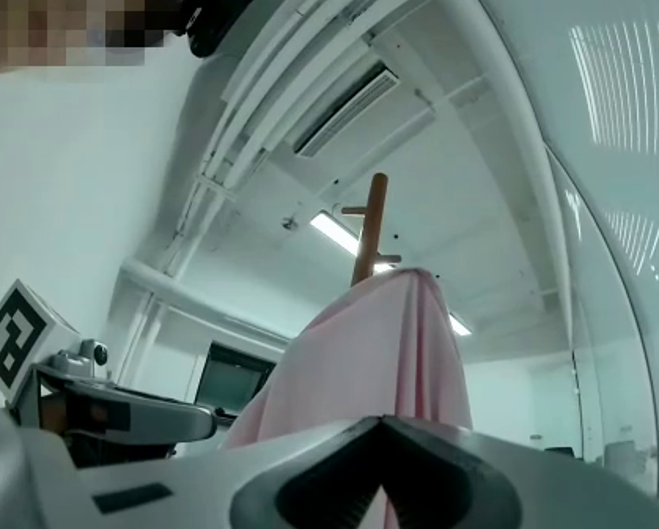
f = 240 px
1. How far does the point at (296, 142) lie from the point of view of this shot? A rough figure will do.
roughly 1.6 m
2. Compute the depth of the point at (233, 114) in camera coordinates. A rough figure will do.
roughly 1.5 m
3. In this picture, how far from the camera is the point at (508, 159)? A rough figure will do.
roughly 1.7 m
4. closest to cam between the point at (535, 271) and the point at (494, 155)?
the point at (494, 155)
